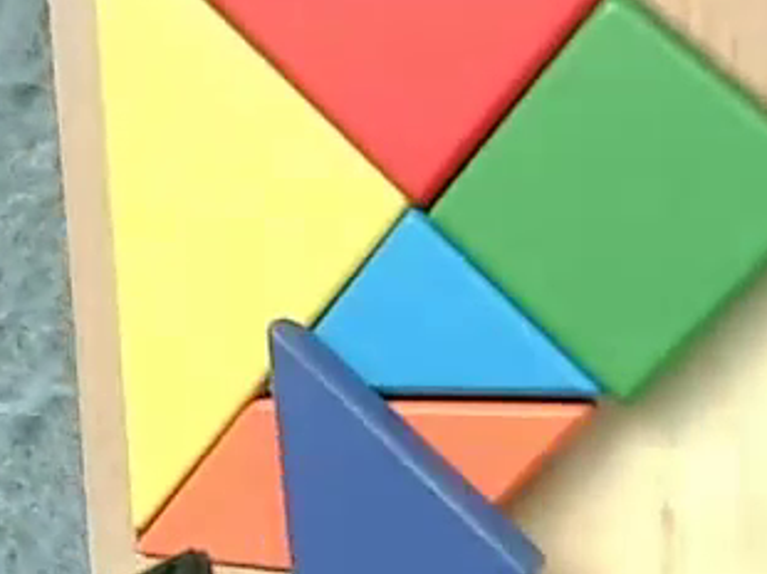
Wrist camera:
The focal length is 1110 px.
The distance between the lens and the green square is 13.2 centimetres.
The dark blue triangle seen at (377,552) appears at a camera distance of 14.4 centimetres.
A grasp on the green square requires a jaw opening of about 3.4 centimetres.
